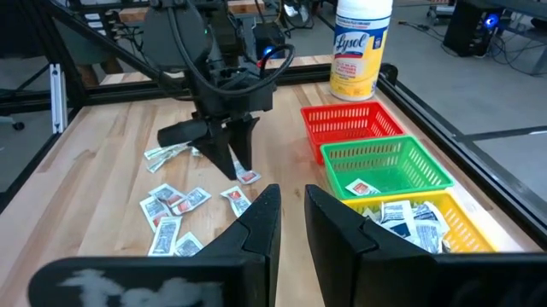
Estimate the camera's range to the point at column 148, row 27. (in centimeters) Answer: about 26.7 centimeters
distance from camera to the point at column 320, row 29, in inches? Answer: about 148.8 inches
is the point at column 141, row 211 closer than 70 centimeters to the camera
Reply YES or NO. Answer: YES
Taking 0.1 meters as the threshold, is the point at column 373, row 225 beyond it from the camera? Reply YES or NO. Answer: NO
